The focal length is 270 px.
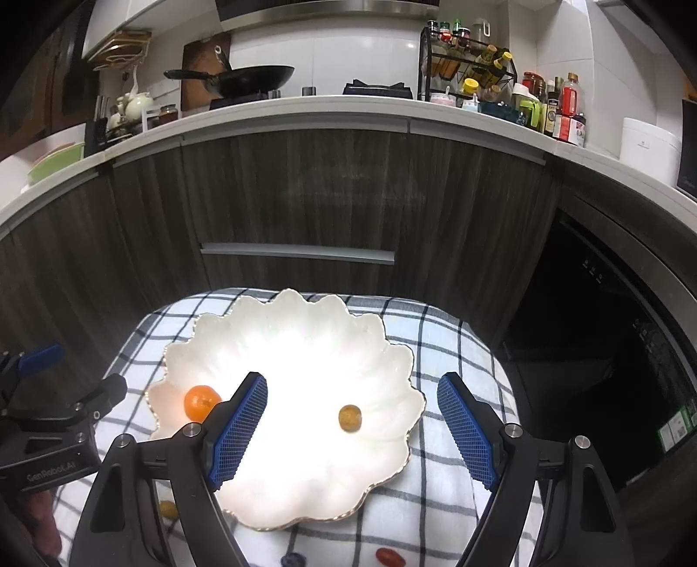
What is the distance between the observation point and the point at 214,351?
0.306 m

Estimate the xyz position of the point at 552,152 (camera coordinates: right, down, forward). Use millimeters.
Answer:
(476, -355, 436)

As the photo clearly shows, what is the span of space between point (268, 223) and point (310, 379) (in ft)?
1.621

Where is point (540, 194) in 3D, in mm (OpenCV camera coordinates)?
(483, -273, 528)

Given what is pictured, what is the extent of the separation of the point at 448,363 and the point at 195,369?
1.071 ft

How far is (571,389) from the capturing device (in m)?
0.426

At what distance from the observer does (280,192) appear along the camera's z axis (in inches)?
24.11

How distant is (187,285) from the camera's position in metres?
0.826

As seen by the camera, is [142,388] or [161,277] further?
[161,277]

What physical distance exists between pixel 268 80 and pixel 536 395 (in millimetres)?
1218

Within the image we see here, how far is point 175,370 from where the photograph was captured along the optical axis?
25.4 cm

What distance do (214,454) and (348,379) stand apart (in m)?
0.260

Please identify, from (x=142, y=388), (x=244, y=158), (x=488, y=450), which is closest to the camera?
(x=488, y=450)

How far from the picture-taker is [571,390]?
1.397 ft

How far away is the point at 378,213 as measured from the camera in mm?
631

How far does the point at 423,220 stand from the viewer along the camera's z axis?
2.056 ft
